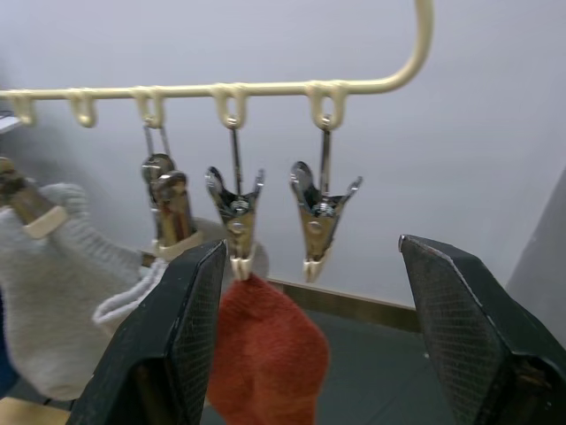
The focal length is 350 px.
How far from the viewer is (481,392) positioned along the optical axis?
0.07 meters

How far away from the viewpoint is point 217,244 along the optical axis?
0.10 meters

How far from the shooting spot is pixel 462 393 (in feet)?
0.23

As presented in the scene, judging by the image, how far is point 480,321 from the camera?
0.07 metres

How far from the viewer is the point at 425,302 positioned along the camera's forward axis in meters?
0.09

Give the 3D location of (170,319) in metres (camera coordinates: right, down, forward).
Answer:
(-0.021, 0.020, 0.064)

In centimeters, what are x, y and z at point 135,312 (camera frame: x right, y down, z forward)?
(-3.0, 2.0, 6.9)

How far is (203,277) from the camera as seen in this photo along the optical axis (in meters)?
0.08

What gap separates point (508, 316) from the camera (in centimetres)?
6.4

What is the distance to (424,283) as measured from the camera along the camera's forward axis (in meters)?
0.09

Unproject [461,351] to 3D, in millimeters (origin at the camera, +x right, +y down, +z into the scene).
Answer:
(37, 29, 70)

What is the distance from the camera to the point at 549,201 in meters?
0.73
